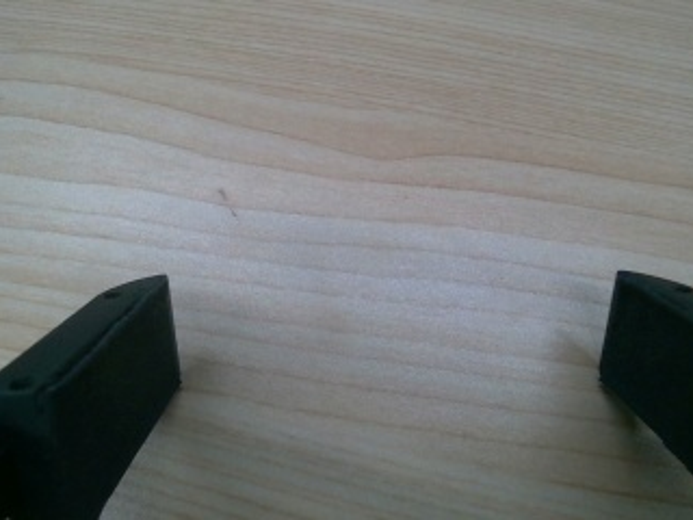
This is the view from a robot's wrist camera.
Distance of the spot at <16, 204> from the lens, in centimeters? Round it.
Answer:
12
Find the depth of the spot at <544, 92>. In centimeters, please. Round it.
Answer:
14
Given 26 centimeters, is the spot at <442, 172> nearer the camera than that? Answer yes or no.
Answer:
Yes.
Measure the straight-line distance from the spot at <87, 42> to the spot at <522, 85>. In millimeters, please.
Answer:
134
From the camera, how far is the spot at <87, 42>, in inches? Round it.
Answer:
6
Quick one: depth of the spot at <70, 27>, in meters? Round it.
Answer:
0.15
